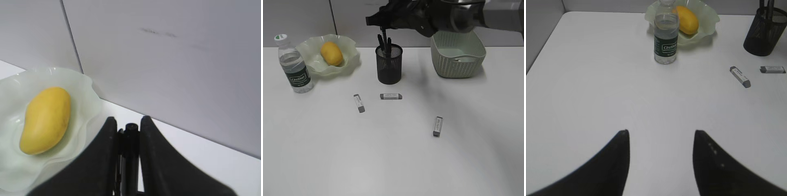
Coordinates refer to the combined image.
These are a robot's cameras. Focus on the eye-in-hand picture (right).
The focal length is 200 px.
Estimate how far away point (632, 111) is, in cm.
41.7
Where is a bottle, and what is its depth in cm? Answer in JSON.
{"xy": [665, 39], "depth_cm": 46.3}
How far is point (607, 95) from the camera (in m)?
0.444
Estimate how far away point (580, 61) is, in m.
0.517
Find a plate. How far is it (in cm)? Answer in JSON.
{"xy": [709, 29], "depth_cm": 57.2}
